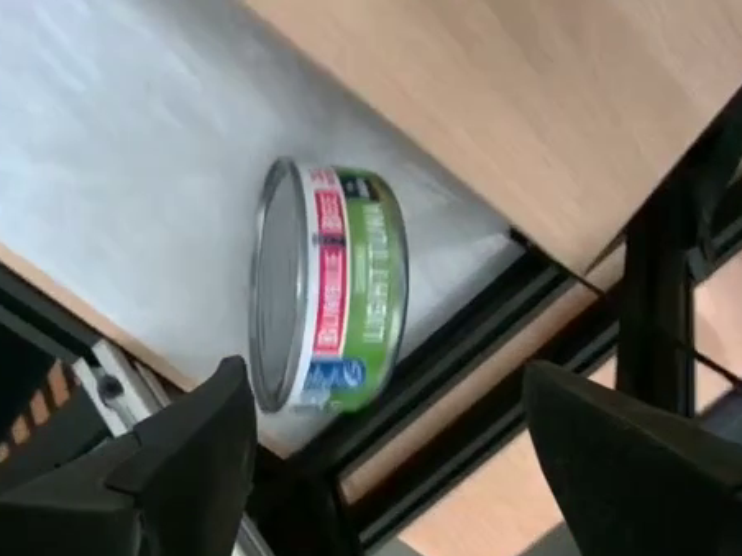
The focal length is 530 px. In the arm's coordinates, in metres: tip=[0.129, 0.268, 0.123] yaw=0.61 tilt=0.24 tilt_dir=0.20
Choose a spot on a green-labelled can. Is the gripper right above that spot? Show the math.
Green-labelled can: pixel (330, 261)
Spot straight below the gripper: (345, 275)
Gap right in the image ≈ -0.004 m
Gap up in the image ≈ 0.004 m
Image right, in the arm's axes = (cos(yaw), sin(yaw)) = (cos(0.61), sin(0.61)) = (0.820, 0.573)
Image up, in the arm's axes = (-sin(yaw), cos(yaw)) = (-0.573, 0.820)
Move = gap right * image right + gap up * image up = -0.004 * (0.820, 0.573) + 0.004 * (-0.573, 0.820) = (-0.006, 0.001) m
Goal = tip + move = (0.129, 0.268) + (-0.006, 0.001) = (0.123, 0.269) m
Length of the move = sqrt((-0.006)^2 + 0.001^2) = 0.006 m
Lined up (within 0.02 m)? 0.006 < 0.02, so yes
